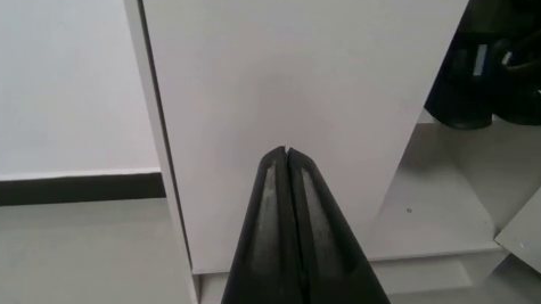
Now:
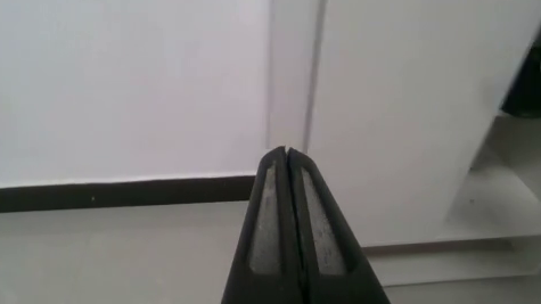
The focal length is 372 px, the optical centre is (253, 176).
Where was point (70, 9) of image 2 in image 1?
out of view
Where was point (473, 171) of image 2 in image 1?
[418, 172]
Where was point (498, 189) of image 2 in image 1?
[443, 195]
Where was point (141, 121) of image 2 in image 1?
[25, 113]
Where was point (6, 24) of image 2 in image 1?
out of view
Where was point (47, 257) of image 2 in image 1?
out of view
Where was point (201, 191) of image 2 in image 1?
[112, 189]
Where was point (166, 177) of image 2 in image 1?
[70, 173]
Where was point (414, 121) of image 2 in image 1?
[295, 137]
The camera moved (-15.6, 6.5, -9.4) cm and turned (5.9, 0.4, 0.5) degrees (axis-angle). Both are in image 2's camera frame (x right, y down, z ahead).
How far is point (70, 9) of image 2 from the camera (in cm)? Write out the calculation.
In image 1: out of view, so can't triangulate
Estimated depth ≈ 55.5 cm
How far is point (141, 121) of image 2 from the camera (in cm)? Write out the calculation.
In image 1: (25, 113)
Lens distortion: small
Corrected for the turn = (25, 113) rotated by (-5.9, -0.4, -0.5) degrees = (24, 154)
Disparity in x = 24 - 141 = -117 px
Pixels from centre = 24 - 253 = -229 px
Depth = (focal length × move right - pixels from centre × move ahead) / disparity = (372 × (-15.6) - (-229) × (-9.4)) / (-117) = (-5803.2 - 2152.6) / (-117) = -7955.8 / (-117) = 68.0 cm
